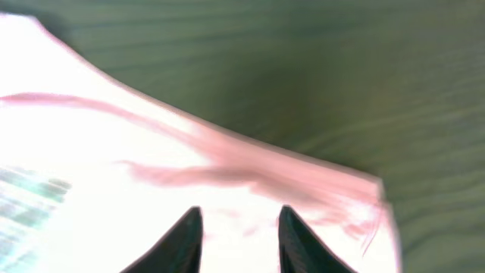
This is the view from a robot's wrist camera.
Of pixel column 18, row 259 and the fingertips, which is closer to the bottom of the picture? pixel column 18, row 259
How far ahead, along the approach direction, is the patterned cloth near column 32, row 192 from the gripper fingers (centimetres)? 6.0 centimetres
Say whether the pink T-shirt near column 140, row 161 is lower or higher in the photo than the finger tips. higher
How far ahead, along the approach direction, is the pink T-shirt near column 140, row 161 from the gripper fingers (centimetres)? 6.7 centimetres
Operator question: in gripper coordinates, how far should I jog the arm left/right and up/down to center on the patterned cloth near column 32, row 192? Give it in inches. left: 5.5 inches, down: 1.3 inches
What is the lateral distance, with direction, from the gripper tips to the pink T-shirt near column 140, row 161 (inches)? left: 2.6 inches
